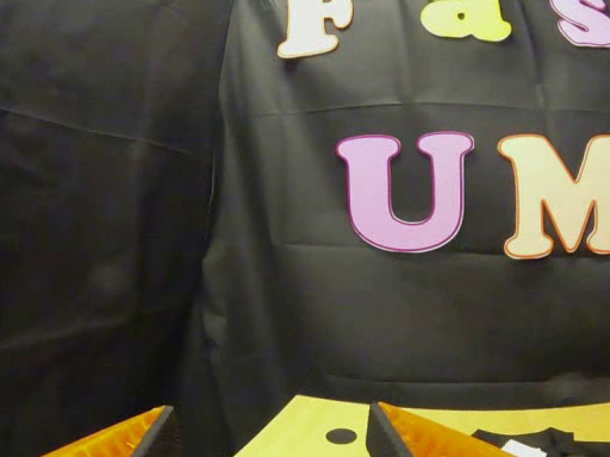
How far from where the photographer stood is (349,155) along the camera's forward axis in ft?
2.786

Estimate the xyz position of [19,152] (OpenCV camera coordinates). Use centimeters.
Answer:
(-39.3, -12.1, 40.5)

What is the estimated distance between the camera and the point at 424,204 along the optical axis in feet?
2.564

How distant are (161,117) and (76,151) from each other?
0.257m

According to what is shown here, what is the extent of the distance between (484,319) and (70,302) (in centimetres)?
78.5

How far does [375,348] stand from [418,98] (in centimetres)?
65.4

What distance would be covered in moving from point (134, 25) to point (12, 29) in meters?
0.308

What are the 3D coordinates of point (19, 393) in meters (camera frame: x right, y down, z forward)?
(-0.389, 0.263, 0.363)

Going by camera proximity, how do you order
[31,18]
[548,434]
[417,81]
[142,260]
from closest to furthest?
[31,18]
[548,434]
[142,260]
[417,81]

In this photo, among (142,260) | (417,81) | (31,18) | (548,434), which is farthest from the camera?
(417,81)

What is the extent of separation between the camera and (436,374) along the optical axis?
0.758 m

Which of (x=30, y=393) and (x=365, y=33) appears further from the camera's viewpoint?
(x=365, y=33)

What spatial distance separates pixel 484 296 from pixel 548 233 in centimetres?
20.6

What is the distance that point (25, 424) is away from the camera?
0.353 m

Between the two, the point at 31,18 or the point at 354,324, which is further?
the point at 354,324

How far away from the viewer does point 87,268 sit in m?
0.531

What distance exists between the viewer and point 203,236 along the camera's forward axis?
0.889 meters

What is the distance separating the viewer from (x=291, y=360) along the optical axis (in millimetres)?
894

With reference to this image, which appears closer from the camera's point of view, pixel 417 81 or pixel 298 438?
pixel 298 438

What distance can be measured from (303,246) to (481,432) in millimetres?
597

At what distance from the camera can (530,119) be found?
69.1 cm

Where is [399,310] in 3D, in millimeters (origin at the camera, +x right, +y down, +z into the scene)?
(209, 202, 792)

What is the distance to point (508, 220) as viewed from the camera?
70.8cm
